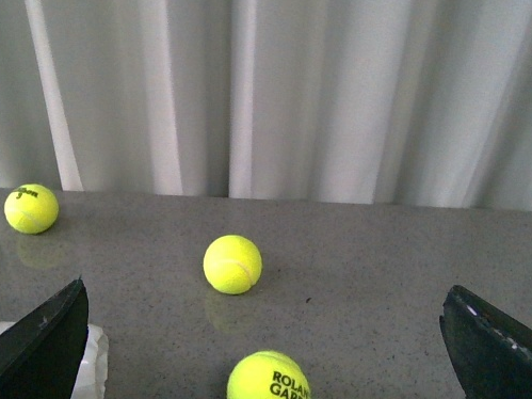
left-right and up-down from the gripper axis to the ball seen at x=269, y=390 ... 0.03 m to the right and 0.21 m down
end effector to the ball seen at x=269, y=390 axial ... 0.12 m
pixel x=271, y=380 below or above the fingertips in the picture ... below
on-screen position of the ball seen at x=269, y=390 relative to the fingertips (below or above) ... below
